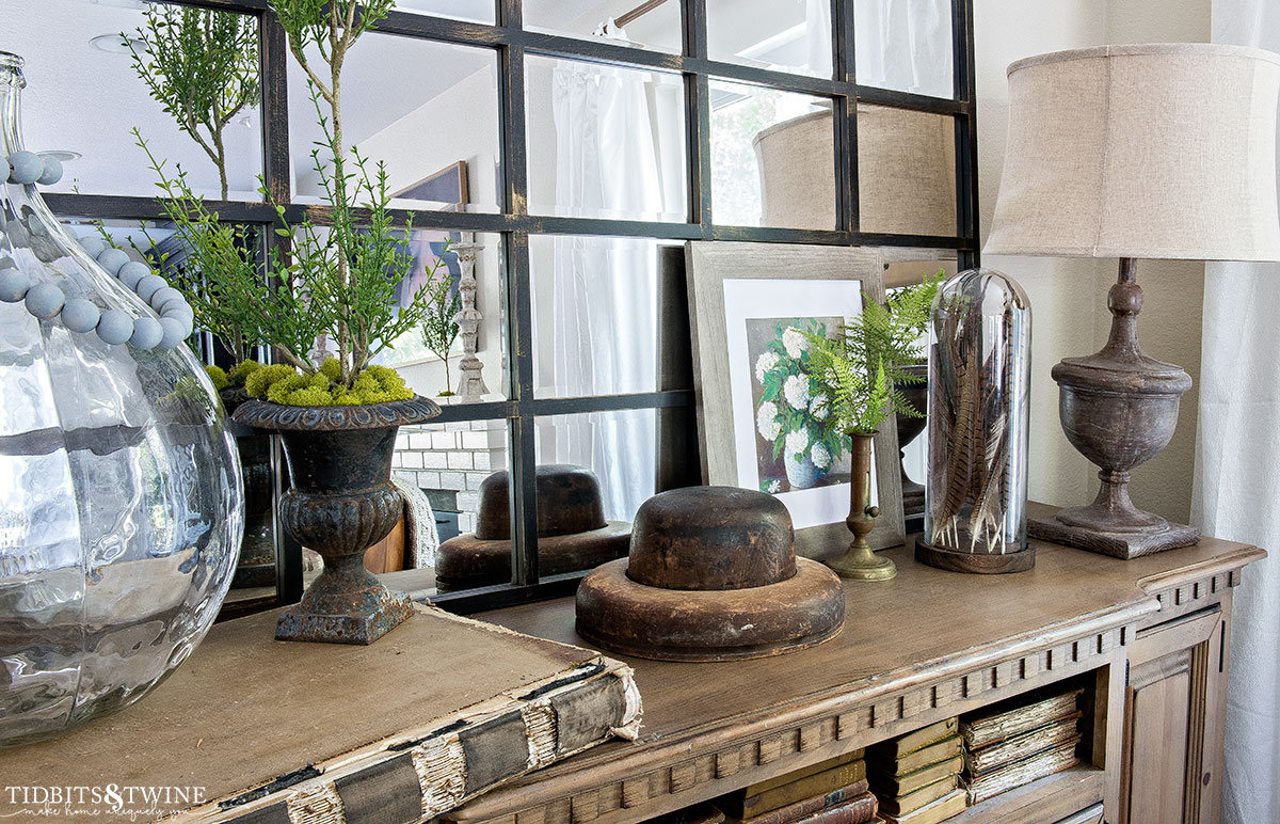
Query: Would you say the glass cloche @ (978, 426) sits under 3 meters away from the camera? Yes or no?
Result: Yes.
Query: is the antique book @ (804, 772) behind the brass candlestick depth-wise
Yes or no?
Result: No.
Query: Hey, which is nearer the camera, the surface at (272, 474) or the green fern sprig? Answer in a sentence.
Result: That's the surface at (272, 474).
